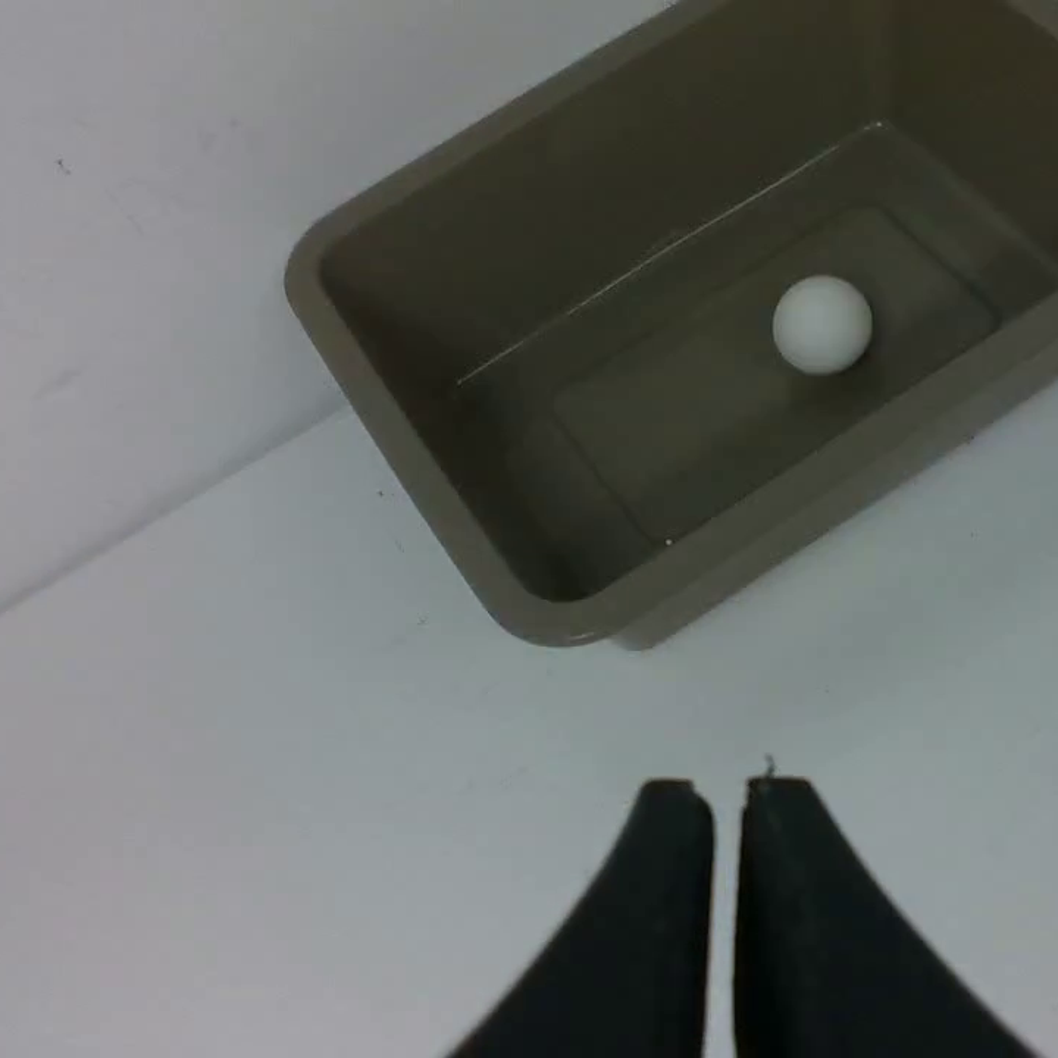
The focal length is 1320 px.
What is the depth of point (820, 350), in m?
0.524
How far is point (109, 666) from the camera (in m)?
0.541
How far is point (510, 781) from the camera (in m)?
0.486
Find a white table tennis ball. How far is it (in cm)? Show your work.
Pixel: (822, 321)
Opposite edges: (773, 326), (872, 326)
Apparent span = 872 − 773 = 99 px
Actual span ≈ 3.9 cm
Distance from the camera = focal length × actual span / apparent span = 1320 × 3.9 / 99 = 52.0 cm
